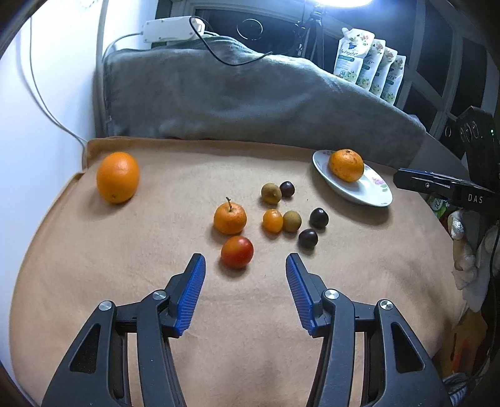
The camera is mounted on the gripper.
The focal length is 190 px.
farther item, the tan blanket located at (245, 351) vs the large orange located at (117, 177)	the large orange
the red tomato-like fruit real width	3 cm
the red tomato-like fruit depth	18 cm
